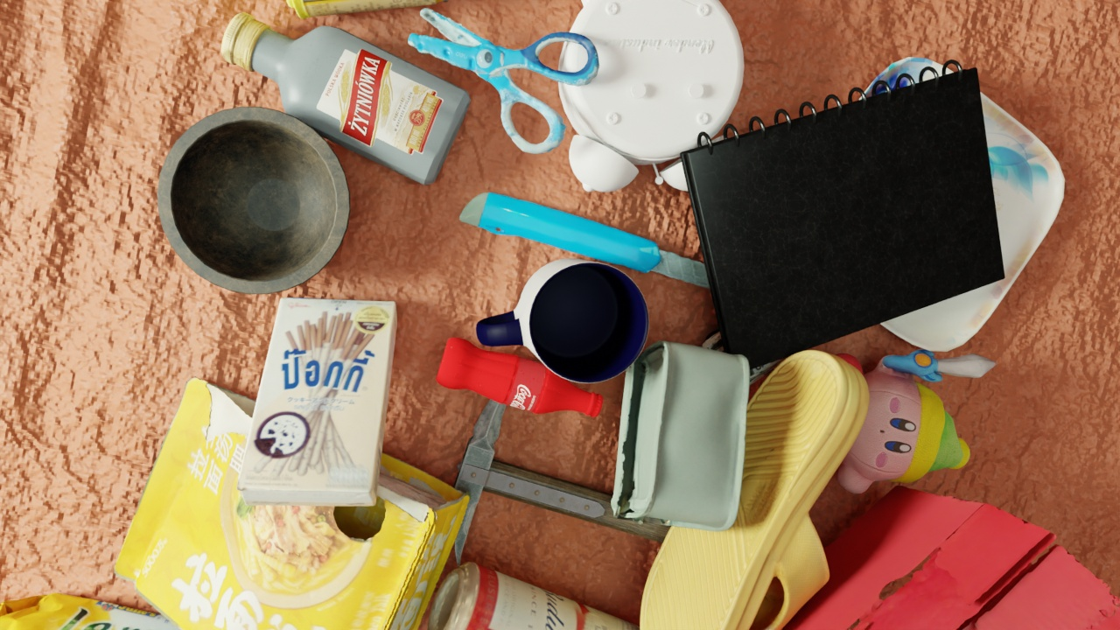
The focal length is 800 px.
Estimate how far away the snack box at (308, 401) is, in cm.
53.7
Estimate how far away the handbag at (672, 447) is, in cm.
55.7
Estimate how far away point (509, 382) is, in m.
0.56
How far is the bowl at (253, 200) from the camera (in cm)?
55.0
